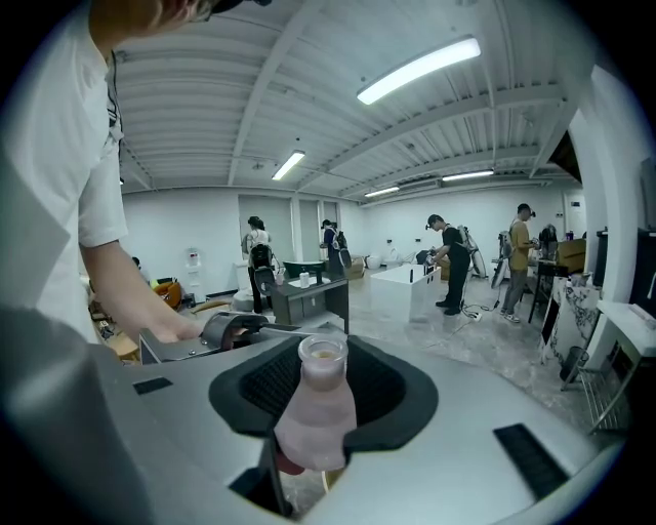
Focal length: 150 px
Q: Report the depth value at the point at x=283, y=133. Measure in m. Number only.
A: 2.0
Q: Find the real distance, not the image one, between the point at x=216, y=148 and the point at x=270, y=149. Measure in m. Number only.
A: 1.0
Q: Estimate the distance between the camera and the point at x=358, y=203. Measure in m. Number only.
A: 5.7
Q: Checking: how far is the point at x=281, y=148 from my camera right now in m? Number only.
A: 2.4
Q: Looking at this photo, what's the depth of the point at x=460, y=252 in m? Number only.
A: 1.9
Q: When you look at this picture and think about how far things are from the camera, which would you say is nearer, the point at x=216, y=148 or the point at x=239, y=202?
A: point at x=216, y=148
Q: The point at x=270, y=149 — depth in m? Number only.
A: 2.4
